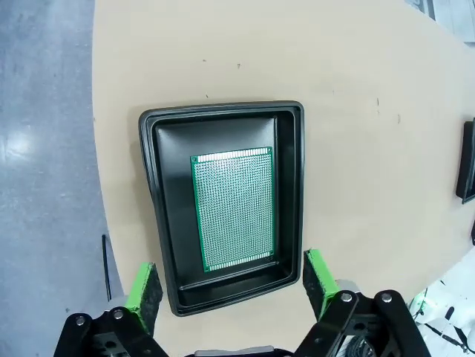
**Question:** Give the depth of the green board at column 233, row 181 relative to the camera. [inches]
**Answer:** 9.8 inches

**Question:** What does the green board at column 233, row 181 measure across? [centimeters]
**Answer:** 8.0 centimeters

